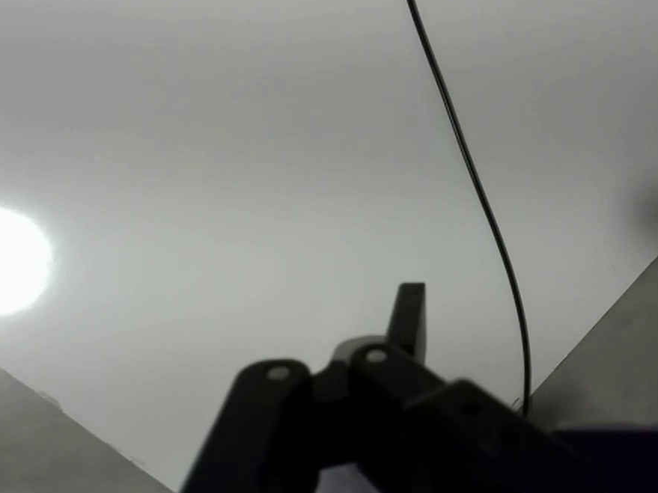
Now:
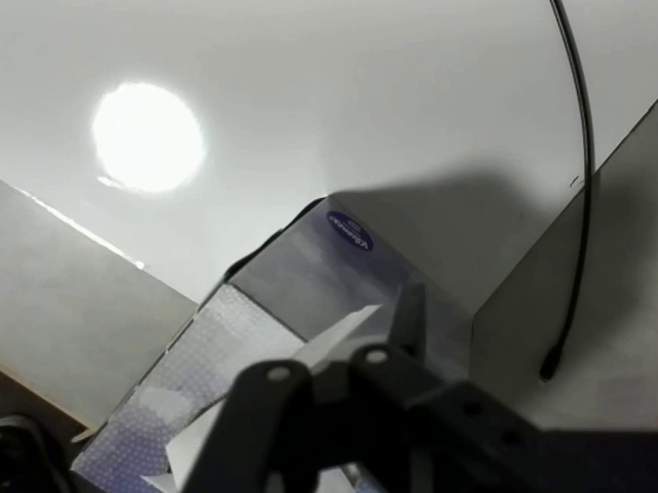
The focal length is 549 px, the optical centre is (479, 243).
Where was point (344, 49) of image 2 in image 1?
[359, 296]
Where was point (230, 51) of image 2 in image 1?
[267, 290]
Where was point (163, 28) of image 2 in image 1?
[214, 269]
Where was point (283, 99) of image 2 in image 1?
[302, 328]
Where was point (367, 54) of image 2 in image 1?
[377, 301]
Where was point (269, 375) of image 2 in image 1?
on the gripper
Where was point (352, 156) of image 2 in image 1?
hidden
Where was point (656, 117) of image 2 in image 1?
[575, 358]
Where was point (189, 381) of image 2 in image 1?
out of view
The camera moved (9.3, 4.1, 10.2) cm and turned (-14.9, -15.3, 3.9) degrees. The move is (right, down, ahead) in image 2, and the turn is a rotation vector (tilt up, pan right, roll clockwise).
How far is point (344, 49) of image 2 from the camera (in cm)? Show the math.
Match in image 1: (359, 296)
Lens distortion: small
With the camera's turn undone = (359, 296) rotated by (14.9, 15.3, -3.9) degrees = (507, 155)
Parallax in x = 507 − 344 = 163 px
Pixels from centre = 507 − 479 = 28 px
Depth = (focal length × move right − pixels from centre × move ahead) / parallax = (549 × 9.3 − 28 × 10.2) / 163 = (5105.7 − 285.6) / 163 = 4820.1 / 163 = 29.6 cm
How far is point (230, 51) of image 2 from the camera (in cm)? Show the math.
Match in image 1: (267, 290)
Lens distortion: small
With the camera's turn undone = (267, 290) rotated by (14.9, 15.3, -3.9) degrees = (421, 156)
Parallax in x = 421 − 230 = 191 px
Pixels from centre = 421 − 479 = -58 px
Depth = (focal length × move right − pixels from centre × move ahead) / parallax = (549 × 9.3 − (-58) × 10.2) / 191 = (5105.7 − (-591.6)) / 191 = 5697.3 / 191 = 29.8 cm
